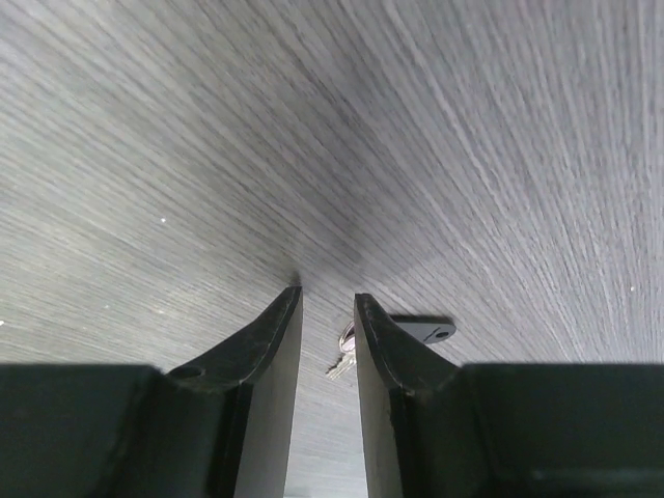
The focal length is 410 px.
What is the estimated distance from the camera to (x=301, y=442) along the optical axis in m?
0.311

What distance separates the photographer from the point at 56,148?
0.093 meters

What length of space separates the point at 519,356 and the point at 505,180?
158mm

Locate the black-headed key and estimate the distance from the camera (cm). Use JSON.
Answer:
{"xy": [423, 330], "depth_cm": 19.0}

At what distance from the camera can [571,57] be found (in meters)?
0.096

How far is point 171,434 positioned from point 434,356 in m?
0.055

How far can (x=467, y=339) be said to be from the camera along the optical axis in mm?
213

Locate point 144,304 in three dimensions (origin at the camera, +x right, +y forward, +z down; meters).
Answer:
(-0.067, 0.144, 0.020)

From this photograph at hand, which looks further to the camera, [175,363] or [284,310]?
[175,363]

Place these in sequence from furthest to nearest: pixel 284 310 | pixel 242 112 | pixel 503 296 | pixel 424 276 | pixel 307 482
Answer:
pixel 307 482
pixel 503 296
pixel 424 276
pixel 284 310
pixel 242 112

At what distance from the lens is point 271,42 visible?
8.3cm

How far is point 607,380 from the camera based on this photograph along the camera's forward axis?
34 millimetres

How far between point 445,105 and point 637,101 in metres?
0.056

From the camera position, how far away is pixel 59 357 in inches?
6.39

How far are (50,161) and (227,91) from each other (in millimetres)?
46

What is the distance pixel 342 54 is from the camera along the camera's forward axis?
0.087 m

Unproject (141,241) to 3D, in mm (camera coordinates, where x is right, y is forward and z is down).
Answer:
(-57, 120, -2)

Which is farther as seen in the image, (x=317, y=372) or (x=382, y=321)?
(x=317, y=372)
